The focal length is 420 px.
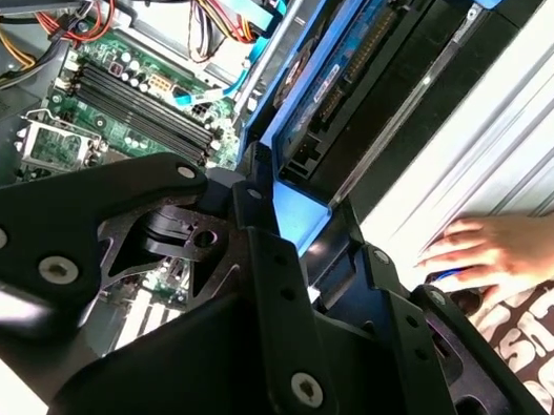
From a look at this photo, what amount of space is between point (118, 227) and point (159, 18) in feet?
1.082

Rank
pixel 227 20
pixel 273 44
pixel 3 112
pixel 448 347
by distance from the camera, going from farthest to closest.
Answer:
pixel 3 112
pixel 227 20
pixel 273 44
pixel 448 347

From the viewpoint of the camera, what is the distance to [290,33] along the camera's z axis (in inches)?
9.43

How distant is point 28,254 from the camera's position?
6.5cm

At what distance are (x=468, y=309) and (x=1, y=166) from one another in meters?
0.503

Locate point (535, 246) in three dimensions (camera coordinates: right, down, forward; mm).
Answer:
(268, 40, 435)

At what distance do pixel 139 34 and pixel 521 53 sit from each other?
34.8cm

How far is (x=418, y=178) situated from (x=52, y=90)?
37.5cm

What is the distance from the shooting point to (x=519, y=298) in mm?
705

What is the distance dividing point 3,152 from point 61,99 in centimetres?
7.1

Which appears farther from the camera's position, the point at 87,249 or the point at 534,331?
the point at 534,331

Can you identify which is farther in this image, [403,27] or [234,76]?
[234,76]

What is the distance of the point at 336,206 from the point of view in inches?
5.97

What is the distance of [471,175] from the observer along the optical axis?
445 mm

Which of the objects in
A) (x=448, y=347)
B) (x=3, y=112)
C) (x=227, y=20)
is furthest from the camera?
(x=3, y=112)

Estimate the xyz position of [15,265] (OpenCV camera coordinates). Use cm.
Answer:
(-4.0, 0.9, 6.2)

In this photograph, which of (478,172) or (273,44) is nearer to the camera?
(273,44)

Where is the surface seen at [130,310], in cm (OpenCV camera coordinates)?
(-16.1, 11.4, 45.2)

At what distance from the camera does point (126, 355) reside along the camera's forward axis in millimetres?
64

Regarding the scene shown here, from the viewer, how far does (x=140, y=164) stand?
4.01 inches

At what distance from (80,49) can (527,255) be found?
47.6cm

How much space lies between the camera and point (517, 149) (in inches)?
16.96

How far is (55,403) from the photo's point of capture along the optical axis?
55mm
